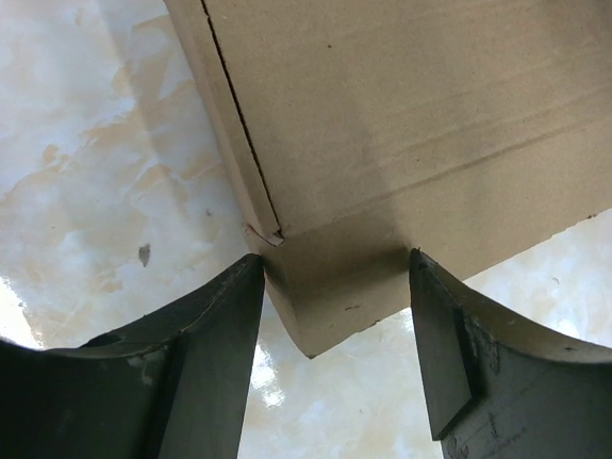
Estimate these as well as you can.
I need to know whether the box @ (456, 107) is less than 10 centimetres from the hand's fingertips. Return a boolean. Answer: True
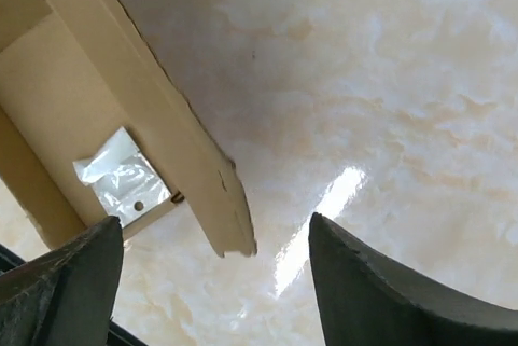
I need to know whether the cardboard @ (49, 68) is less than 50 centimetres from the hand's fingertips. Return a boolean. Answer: True
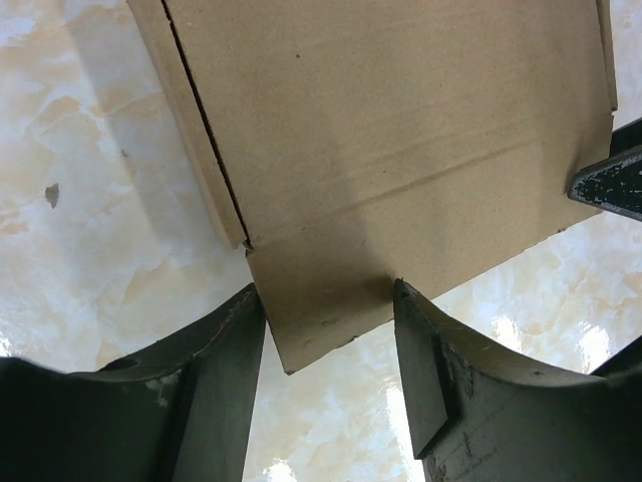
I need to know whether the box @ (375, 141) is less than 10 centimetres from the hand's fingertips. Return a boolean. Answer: True
